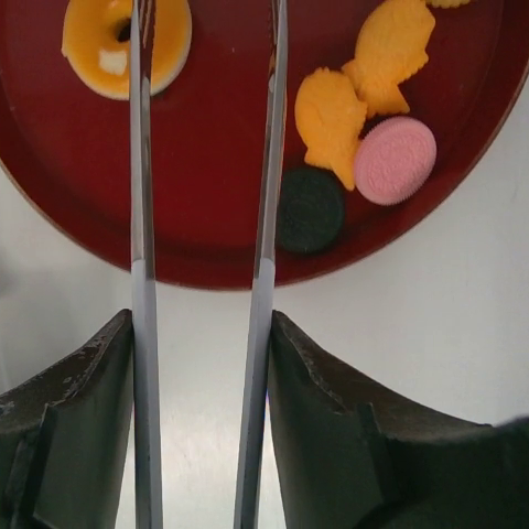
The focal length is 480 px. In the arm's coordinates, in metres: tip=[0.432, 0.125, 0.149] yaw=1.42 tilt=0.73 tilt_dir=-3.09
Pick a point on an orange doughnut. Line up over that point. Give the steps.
Orange doughnut: pixel (95, 39)
Going straight down, the gripper lands at: (243, 252)
Offset right in the picture ~ -0.075 m
Offset up in the picture ~ 0.113 m
Picture right, in the arm's axes = (cos(yaw), sin(yaw)) = (cos(1.42), sin(1.42)) = (0.150, 0.989)
Picture up, in the arm's axes = (-sin(yaw), cos(yaw)) = (-0.989, 0.150)
Move = offset right * picture right + offset up * picture up = -0.075 * (0.150, 0.989) + 0.113 * (-0.989, 0.150) = (-0.123, -0.057) m
Target = tip + move = (0.432, 0.125) + (-0.123, -0.057) = (0.309, 0.068) m
Length of the move = sqrt((-0.123)**2 + (-0.057)**2) = 0.136 m
Lined up before moving (within 0.02 m)? 0.136 >= 0.02, so no
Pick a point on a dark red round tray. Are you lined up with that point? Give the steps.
Dark red round tray: pixel (56, 129)
Going straight down, the gripper lands at: (243, 252)
Offset right in the picture ~ -0.115 m
Offset up in the picture ~ 0.072 m
Picture right, in the arm's axes = (cos(yaw), sin(yaw)) = (cos(1.42), sin(1.42)) = (0.150, 0.989)
Picture up, in the arm's axes = (-sin(yaw), cos(yaw)) = (-0.989, 0.150)
Move = offset right * picture right + offset up * picture up = -0.115 * (0.150, 0.989) + 0.072 * (-0.989, 0.150) = (-0.088, -0.103) m
Target = tip + move = (0.432, 0.125) + (-0.088, -0.103) = (0.344, 0.022) m
Length of the move = sqrt((-0.088)**2 + (-0.103)**2) = 0.135 m
Lined up (within 0.02 m)? 0.135 >= 0.02, so no
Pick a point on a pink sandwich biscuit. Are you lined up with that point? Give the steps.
Pink sandwich biscuit: pixel (397, 153)
Going straight down, the gripper lands at: (243, 252)
Offset right in the picture ~ 0.079 m
Offset up in the picture ~ 0.057 m
Picture right, in the arm's axes = (cos(yaw), sin(yaw)) = (cos(1.42), sin(1.42)) = (0.150, 0.989)
Picture up, in the arm's axes = (-sin(yaw), cos(yaw)) = (-0.989, 0.150)
Move = offset right * picture right + offset up * picture up = 0.079 * (0.150, 0.989) + 0.057 * (-0.989, 0.150) = (-0.045, 0.087) m
Target = tip + move = (0.432, 0.125) + (-0.045, 0.087) = (0.387, 0.212) m
Length of the move = sqrt((-0.045)**2 + 0.087**2) = 0.098 m
Lined up (within 0.02 m)? 0.098 >= 0.02, so no
